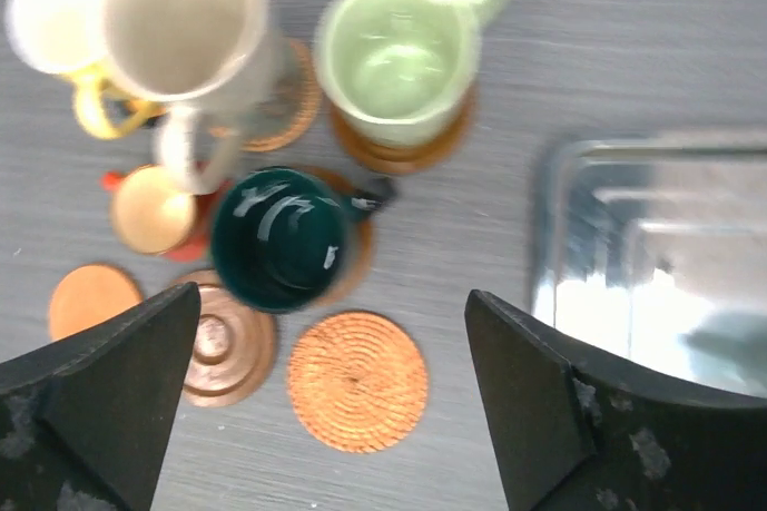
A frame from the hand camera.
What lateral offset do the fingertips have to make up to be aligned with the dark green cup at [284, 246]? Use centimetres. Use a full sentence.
The lateral offset of the dark green cup at [284, 246] from the gripper fingertips is 3.8 centimetres to the left.
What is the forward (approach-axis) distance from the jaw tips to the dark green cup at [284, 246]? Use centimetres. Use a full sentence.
The forward distance from the fingertips along the approach axis to the dark green cup at [284, 246] is 14.9 centimetres.
